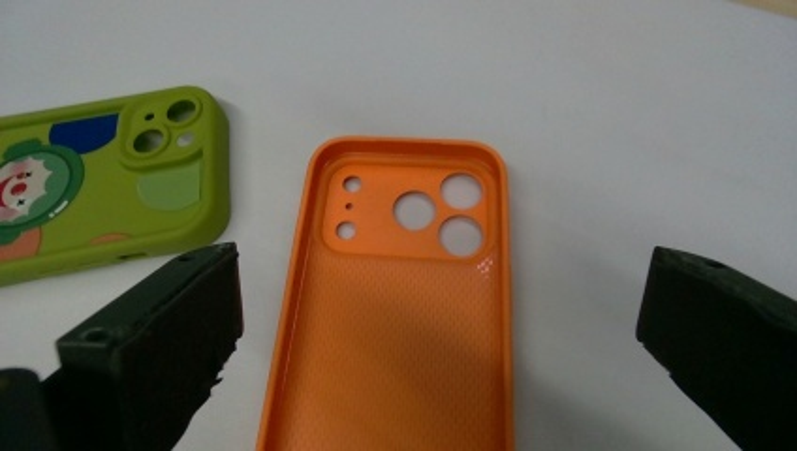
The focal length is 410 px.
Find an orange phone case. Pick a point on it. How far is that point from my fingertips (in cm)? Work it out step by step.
Where the fingertips would meet: pixel (430, 249), depth ≈ 11.2 cm
Orange phone case: pixel (405, 311), depth ≈ 14.2 cm
Forward = object depth - fingertip depth = 14.2 - 11.2 = 3.0 cm
Right of the fingertips ≈ -0.6 cm
Down from the fingertips ≈ 2.3 cm
Total distance = sqrt(forward^2 + right^2 + down^2) = sqrt(3.0^2 + (-0.6)^2 + 2.3^2) = 3.8 cm
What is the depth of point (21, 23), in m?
0.22
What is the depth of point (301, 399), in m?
0.13
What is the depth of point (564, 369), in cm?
13.2
